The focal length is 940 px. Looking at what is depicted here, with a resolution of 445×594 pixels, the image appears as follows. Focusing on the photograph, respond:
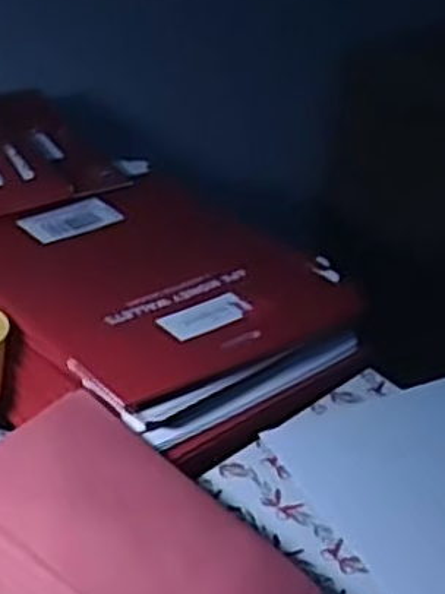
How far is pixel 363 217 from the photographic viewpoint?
1.102 meters

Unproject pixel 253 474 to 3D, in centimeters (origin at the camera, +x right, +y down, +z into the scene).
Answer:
(1.8, 10.2, 53.6)

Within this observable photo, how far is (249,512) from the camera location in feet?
1.673

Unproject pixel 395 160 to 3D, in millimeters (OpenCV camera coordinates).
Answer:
(186, -147, 1035)

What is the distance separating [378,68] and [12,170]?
1.559 ft

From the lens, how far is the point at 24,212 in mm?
673

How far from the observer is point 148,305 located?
0.590m

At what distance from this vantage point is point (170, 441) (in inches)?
20.36

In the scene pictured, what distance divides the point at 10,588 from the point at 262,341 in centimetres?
21.1

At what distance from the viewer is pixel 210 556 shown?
0.433 meters

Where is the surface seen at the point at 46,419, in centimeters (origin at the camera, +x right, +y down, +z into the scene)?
(-9.6, 6.6, 50.2)

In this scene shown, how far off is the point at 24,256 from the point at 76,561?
280mm

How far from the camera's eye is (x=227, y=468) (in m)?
0.541

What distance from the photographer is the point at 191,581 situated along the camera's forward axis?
0.412 m

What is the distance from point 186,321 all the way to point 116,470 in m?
0.131

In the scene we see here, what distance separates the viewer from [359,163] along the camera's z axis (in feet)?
3.478
